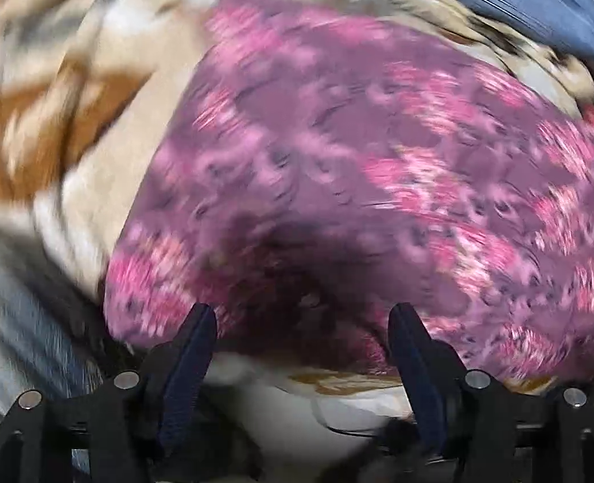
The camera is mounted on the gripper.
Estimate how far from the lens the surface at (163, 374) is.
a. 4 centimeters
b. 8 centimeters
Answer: b
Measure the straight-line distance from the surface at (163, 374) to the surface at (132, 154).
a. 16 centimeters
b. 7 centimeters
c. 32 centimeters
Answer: a
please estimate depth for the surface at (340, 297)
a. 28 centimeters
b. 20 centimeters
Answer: b
